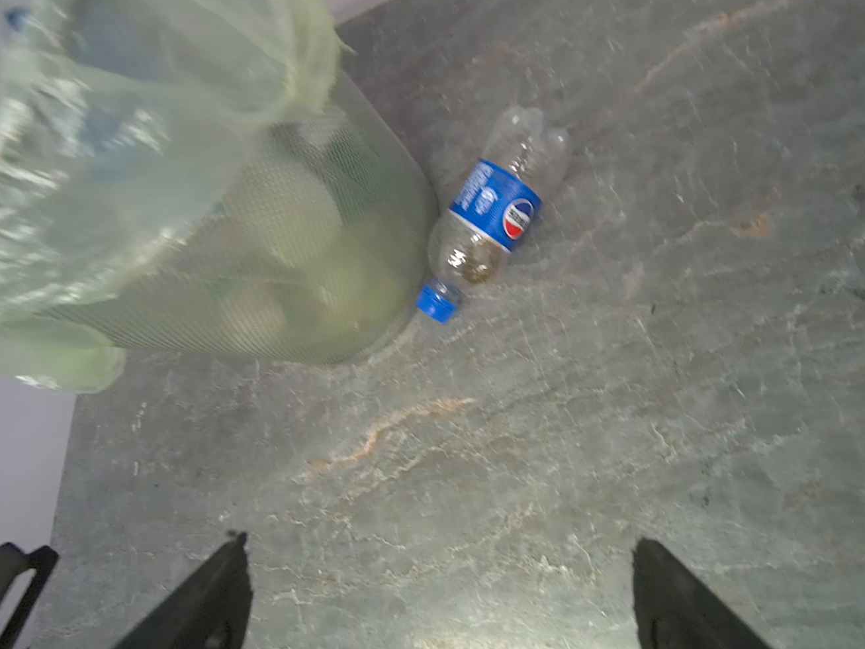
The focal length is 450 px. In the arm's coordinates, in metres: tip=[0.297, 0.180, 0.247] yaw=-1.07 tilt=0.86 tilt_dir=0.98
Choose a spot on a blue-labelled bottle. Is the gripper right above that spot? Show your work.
Blue-labelled bottle: pixel (519, 173)
Going straight down, the gripper lands at: (602, 483)
Offset right in the picture ≈ -0.029 m
Offset up in the picture ≈ 0.193 m
Picture right, in the arm's axes = (cos(yaw), sin(yaw)) = (cos(-1.07), sin(-1.07)) = (0.480, -0.877)
Picture up, in the arm's axes = (-sin(yaw), cos(yaw)) = (0.877, 0.480)
Move = offset right * picture right + offset up * picture up = -0.029 * (0.480, -0.877) + 0.193 * (0.877, 0.480) = (0.155, 0.118) m
Target = tip + move = (0.297, 0.180) + (0.155, 0.118) = (0.452, 0.298) m
Distance to move = sqrt(0.155^2 + 0.118^2) = 0.195 m
Lined up (within 0.02 m)? 0.195 >= 0.02, so no
